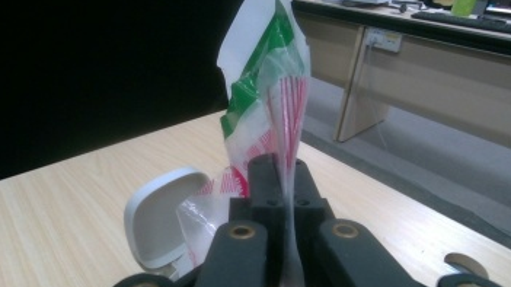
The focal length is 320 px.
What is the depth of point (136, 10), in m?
0.620
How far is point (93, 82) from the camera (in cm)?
62.2
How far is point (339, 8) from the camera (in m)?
1.617
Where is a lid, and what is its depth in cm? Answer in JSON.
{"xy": [155, 239], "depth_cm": 24.2}
